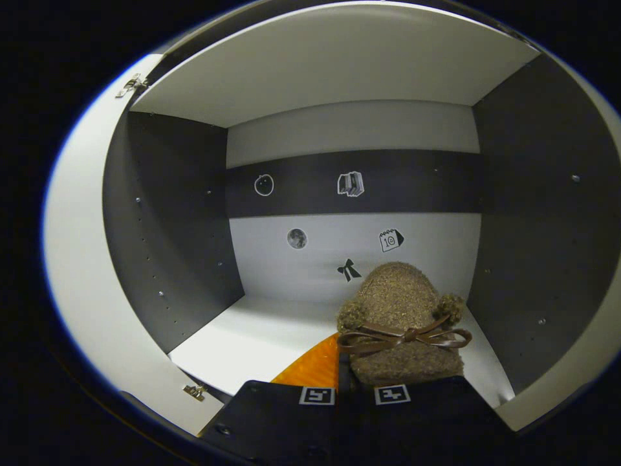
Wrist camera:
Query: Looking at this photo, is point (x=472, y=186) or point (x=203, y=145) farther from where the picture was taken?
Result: Point (x=203, y=145)
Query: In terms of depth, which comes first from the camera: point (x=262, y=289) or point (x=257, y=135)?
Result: Point (x=257, y=135)
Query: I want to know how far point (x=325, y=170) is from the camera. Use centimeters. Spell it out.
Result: Thirty-four centimetres
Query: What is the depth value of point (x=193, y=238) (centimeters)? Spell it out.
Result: Thirty-three centimetres
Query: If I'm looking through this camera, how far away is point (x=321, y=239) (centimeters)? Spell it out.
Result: Thirty-six centimetres
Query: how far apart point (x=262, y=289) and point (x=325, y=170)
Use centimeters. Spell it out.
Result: Thirty-one centimetres
